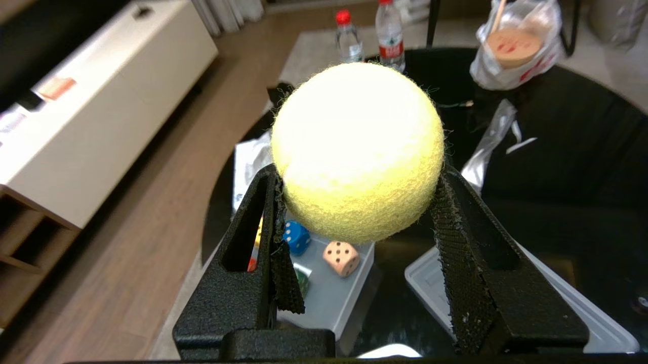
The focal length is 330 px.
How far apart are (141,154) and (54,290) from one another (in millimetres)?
676

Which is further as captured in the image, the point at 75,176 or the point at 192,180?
the point at 192,180

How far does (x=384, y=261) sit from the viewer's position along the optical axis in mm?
571

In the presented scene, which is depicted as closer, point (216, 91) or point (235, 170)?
point (235, 170)

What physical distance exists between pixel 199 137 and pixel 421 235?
1.31 meters

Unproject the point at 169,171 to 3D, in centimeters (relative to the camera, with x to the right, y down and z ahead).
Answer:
(-70.5, -2.9, 149.4)

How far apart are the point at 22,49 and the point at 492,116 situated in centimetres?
189.2

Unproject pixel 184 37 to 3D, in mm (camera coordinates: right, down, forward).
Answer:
(-685, -680, 1605)

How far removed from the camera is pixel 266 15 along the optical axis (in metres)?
2.26

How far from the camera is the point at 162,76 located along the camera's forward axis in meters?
1.51

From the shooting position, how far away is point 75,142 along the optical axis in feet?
3.91

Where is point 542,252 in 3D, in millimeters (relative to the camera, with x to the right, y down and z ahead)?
(346, 120, 520)

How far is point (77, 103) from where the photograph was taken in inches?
47.55

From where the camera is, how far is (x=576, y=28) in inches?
50.16

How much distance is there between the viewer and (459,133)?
696mm

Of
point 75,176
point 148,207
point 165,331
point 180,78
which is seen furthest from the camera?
point 180,78

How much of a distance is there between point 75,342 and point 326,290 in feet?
3.45

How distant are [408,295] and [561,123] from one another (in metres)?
0.47

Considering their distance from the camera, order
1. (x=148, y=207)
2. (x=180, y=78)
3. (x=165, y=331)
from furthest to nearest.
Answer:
1. (x=180, y=78)
2. (x=148, y=207)
3. (x=165, y=331)

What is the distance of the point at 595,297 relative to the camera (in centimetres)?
47.0

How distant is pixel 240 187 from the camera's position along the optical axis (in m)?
0.70

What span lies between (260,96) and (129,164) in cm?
68.1

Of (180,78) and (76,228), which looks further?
(180,78)
